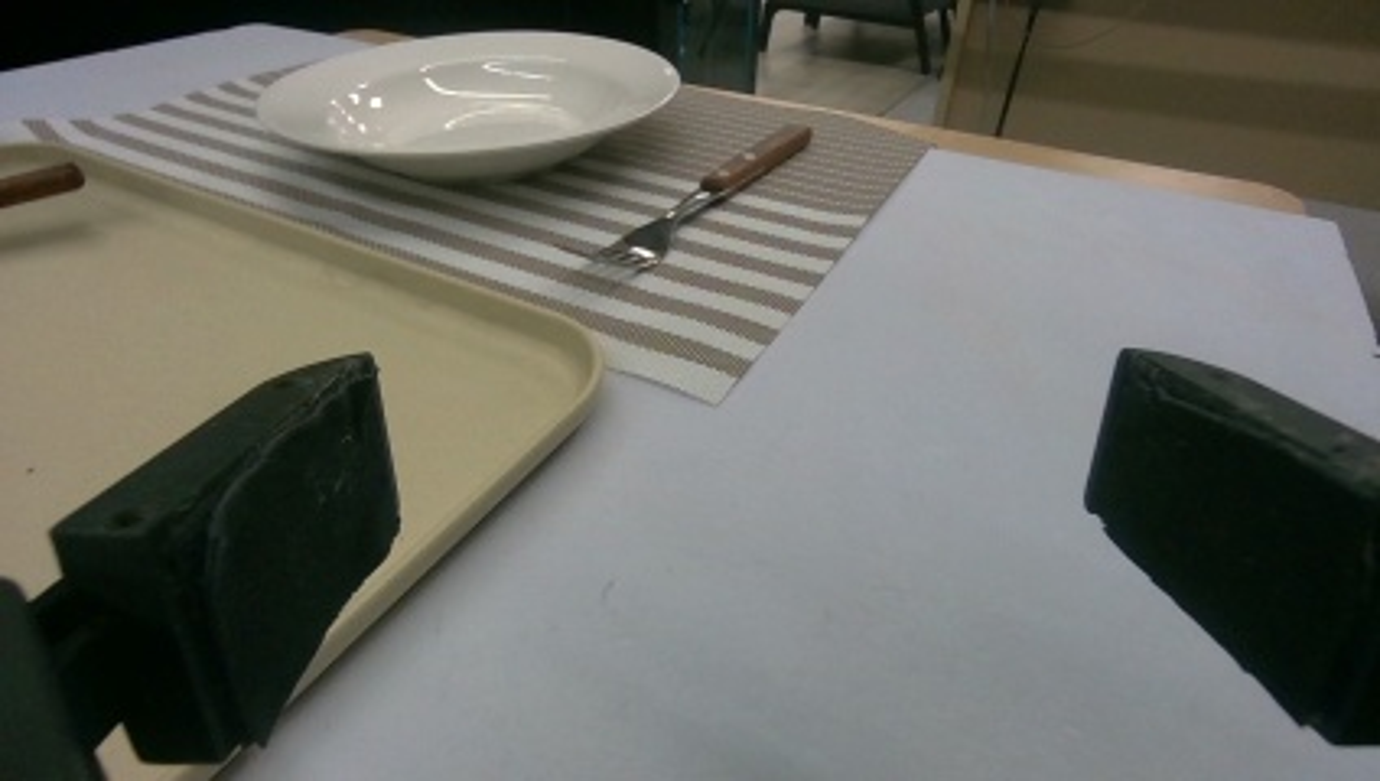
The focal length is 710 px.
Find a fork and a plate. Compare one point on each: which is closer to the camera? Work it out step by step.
Fork: pixel (701, 196), depth ≈ 33.7 cm
Plate: pixel (473, 99), depth ≈ 42.7 cm
Comparison: 33.7 < 42.7
Answer: fork
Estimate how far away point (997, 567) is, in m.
0.17
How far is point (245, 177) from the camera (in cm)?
35.9
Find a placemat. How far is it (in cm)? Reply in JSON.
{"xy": [782, 265], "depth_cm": 29.3}
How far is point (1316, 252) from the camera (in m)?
0.31
